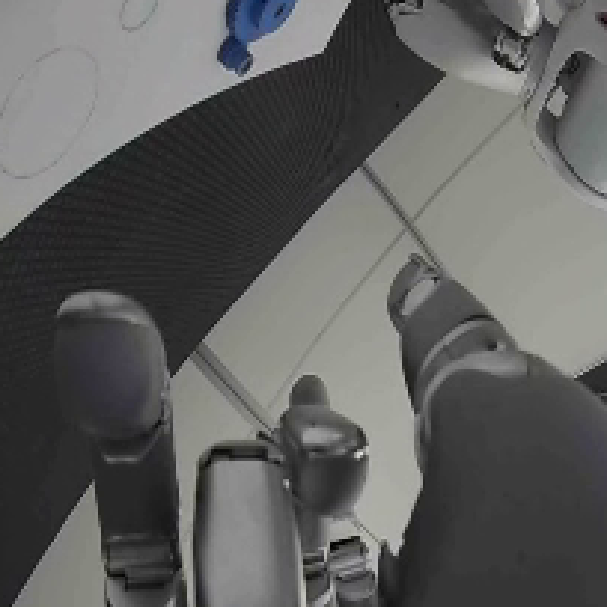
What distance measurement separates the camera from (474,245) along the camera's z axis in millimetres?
1716

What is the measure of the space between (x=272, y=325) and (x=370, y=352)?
1.254 feet

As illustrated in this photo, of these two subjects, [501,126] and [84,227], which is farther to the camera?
[501,126]

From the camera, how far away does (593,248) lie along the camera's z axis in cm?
138.6

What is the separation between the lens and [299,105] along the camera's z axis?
522 mm

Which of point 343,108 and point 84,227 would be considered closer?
point 84,227

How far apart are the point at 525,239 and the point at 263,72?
1.531 m

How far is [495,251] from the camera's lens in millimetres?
1662

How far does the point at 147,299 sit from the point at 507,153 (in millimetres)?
1523

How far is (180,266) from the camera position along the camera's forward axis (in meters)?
0.560

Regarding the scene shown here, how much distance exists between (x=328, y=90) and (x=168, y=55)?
0.354 m

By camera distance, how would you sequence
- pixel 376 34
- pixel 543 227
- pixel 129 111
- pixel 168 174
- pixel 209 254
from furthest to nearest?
pixel 543 227, pixel 209 254, pixel 376 34, pixel 168 174, pixel 129 111

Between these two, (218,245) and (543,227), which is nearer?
(218,245)

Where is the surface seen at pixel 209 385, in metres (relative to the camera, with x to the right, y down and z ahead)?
(-0.335, 0.216, 1.432)

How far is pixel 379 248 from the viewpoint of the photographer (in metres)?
1.694

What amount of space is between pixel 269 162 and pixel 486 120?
4.334 feet

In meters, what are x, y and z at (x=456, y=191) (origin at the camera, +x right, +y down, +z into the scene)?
(0.646, -0.421, 1.715)

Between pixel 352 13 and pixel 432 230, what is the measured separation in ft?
4.542

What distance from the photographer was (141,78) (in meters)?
0.247

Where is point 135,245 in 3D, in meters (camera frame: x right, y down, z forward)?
(-0.168, -0.053, 0.404)

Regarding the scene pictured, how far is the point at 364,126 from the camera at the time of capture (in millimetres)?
917

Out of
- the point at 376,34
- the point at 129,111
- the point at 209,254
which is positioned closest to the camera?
the point at 129,111

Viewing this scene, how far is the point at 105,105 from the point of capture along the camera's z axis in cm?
23.6
